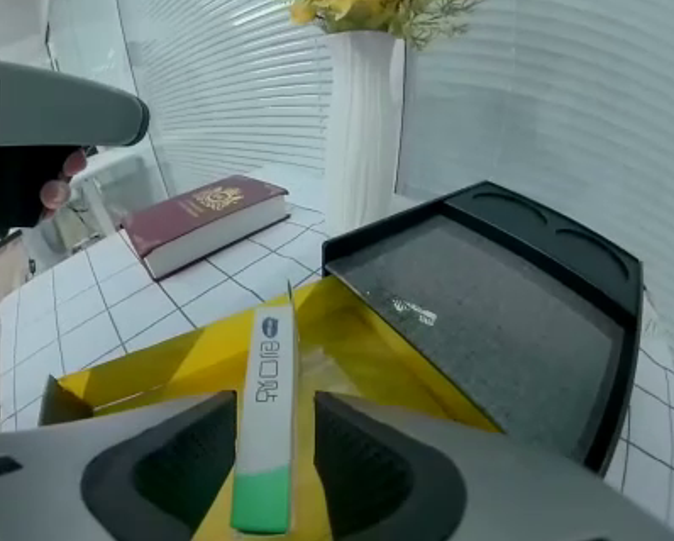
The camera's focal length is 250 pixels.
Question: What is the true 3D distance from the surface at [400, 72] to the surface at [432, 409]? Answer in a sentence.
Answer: I'd say 44.4cm.

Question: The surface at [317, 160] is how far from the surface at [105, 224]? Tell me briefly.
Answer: Around 139.8cm.

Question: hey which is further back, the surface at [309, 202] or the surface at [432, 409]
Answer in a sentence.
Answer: The surface at [309, 202] sits farther back.

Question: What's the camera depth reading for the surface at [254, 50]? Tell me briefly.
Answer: Roughly 45.0cm from the viewpoint.

